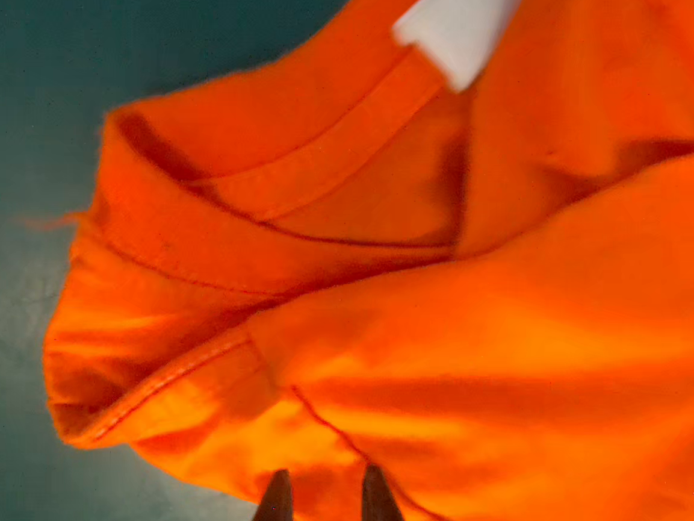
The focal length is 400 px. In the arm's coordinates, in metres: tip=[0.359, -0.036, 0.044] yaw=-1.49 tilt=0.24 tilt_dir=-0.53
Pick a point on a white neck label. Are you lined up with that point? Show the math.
White neck label: pixel (461, 12)
Spot straight below the gripper: (317, 402)
Gap right in the image ≈ 0.034 m
Gap up in the image ≈ 0.094 m
Image right, in the arm's axes = (cos(yaw), sin(yaw)) = (cos(-1.49), sin(-1.49)) = (0.081, -0.997)
Image up, in the arm's axes = (-sin(yaw), cos(yaw)) = (0.997, 0.081)
Move = gap right * image right + gap up * image up = 0.034 * (0.081, -0.997) + 0.094 * (0.997, 0.081) = (0.096, -0.026) m
Target = tip + move = (0.359, -0.036) + (0.096, -0.026) = (0.455, -0.062) m
Length of the move = sqrt(0.096^2 + (-0.026)^2) = 0.099 m
Lined up (within 0.02 m)? 0.099 >= 0.02, so no
